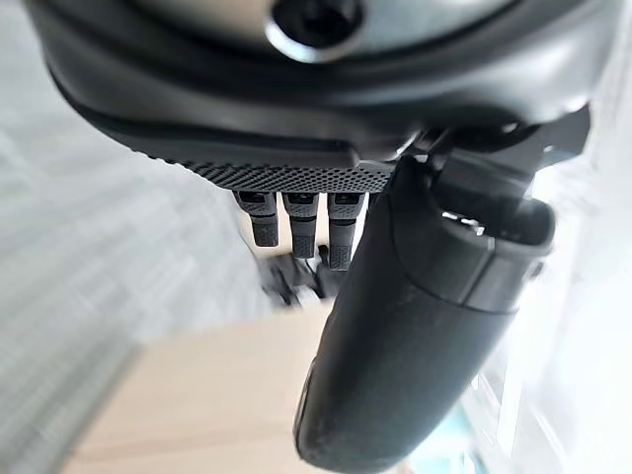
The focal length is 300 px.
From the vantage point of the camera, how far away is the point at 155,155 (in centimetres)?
6.4

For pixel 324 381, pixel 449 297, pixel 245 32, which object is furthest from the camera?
pixel 324 381

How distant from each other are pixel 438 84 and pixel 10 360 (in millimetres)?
852

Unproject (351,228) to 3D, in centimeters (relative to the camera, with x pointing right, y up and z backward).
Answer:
(1.1, 1.1, -15.9)

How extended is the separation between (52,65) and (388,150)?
0.195 feet

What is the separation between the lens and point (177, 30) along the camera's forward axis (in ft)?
0.136

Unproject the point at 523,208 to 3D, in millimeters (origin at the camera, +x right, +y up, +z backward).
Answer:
(39, 8, -61)

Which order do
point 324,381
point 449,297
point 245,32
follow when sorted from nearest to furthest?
1. point 245,32
2. point 449,297
3. point 324,381

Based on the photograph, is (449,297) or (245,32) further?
(449,297)

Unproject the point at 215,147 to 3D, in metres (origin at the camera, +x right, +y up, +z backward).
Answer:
(-0.023, 0.020, -0.060)

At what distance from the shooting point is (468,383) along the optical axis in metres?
0.075

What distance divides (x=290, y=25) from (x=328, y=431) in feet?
0.307

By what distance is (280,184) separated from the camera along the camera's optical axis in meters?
0.094

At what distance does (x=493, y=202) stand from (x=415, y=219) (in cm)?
1.6

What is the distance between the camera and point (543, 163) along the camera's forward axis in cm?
5.6

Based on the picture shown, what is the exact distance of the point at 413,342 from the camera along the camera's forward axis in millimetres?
67

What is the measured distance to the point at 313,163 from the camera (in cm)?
6.4

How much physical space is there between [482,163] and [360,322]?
42 millimetres

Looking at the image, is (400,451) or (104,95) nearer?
(104,95)

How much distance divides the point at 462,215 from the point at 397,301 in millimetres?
22

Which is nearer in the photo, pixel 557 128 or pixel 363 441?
pixel 557 128

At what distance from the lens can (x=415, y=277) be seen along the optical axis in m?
0.062

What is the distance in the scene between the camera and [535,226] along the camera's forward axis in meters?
0.060
